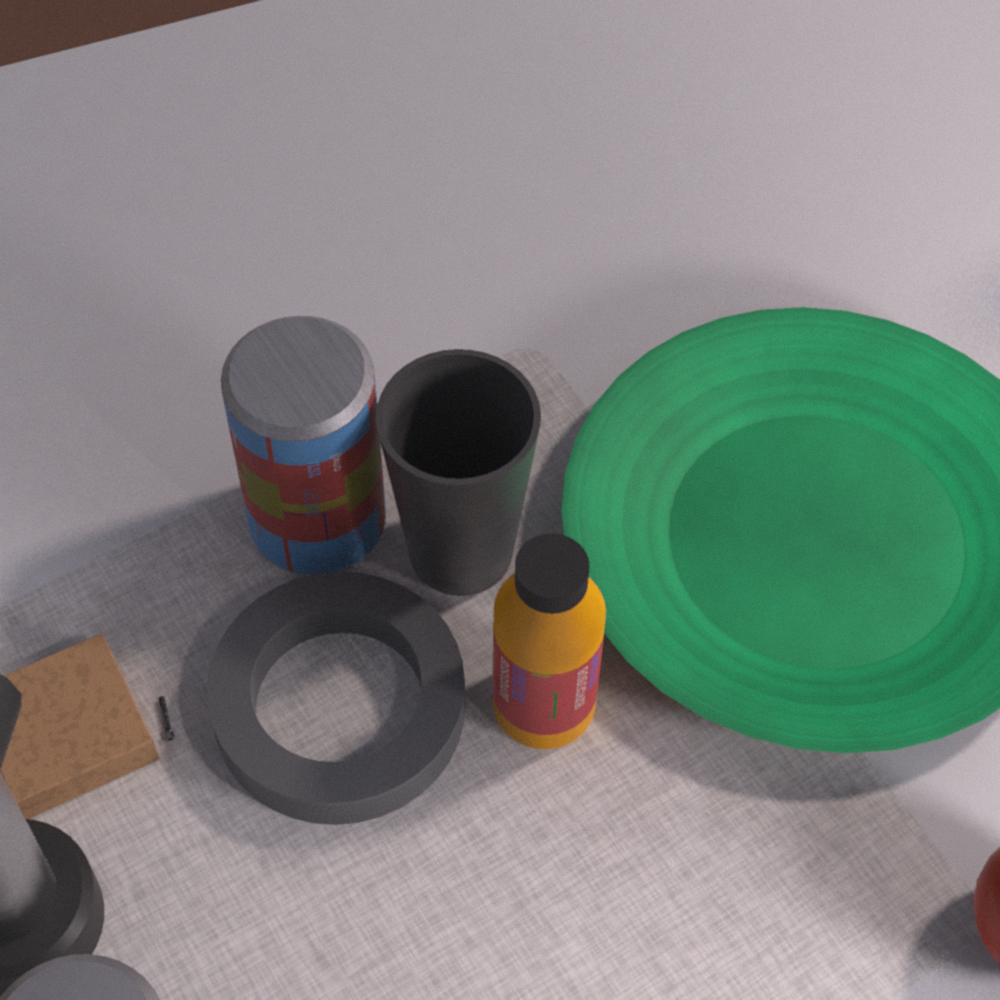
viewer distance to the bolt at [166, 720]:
33.6 inches
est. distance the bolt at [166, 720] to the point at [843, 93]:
20.5 inches
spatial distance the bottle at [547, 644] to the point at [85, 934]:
8.8 inches
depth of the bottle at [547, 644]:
30.5 inches
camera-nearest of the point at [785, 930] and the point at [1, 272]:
the point at [785, 930]
